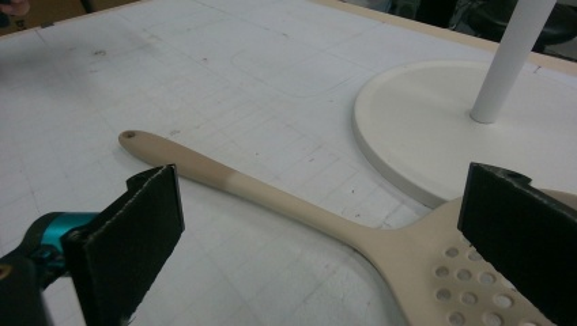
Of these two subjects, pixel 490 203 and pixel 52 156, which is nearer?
pixel 490 203

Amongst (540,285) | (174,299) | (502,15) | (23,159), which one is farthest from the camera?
(502,15)

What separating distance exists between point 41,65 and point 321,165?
1.307 feet

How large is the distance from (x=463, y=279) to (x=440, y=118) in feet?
0.441

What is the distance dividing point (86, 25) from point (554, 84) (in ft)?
2.061

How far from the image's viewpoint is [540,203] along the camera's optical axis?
0.217 feet

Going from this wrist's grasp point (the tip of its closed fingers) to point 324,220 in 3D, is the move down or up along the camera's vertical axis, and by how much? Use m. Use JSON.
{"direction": "down", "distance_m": 0.028}

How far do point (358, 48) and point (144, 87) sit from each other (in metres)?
0.256

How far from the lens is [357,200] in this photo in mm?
197

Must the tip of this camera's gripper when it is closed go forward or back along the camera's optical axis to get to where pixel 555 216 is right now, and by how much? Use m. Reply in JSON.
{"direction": "back", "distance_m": 0.049}

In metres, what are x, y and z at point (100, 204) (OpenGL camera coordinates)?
(-0.133, -0.030, -0.208)

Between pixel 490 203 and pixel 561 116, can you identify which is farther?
pixel 561 116

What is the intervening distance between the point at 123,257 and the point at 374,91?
25.1 cm

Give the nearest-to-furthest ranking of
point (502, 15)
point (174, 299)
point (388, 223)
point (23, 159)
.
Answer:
point (174, 299)
point (388, 223)
point (23, 159)
point (502, 15)

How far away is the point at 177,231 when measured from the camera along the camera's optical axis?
8.5 cm

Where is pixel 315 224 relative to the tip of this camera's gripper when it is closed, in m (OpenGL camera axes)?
(0.007, -0.031, -0.067)

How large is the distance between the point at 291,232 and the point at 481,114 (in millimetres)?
173

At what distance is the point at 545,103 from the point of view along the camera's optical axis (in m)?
0.238

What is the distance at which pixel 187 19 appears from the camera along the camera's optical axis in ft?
1.567

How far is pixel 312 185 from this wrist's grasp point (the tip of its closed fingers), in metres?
0.097

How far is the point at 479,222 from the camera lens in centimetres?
8.4

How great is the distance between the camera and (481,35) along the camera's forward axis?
0.981m

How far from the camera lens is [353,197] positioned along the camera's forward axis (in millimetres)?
199

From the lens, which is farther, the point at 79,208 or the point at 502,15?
the point at 502,15

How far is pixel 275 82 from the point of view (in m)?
0.317

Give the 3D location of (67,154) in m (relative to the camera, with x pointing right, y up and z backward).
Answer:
(-0.189, 0.007, -0.251)

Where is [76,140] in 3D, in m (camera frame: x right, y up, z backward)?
(-0.190, 0.020, -0.263)
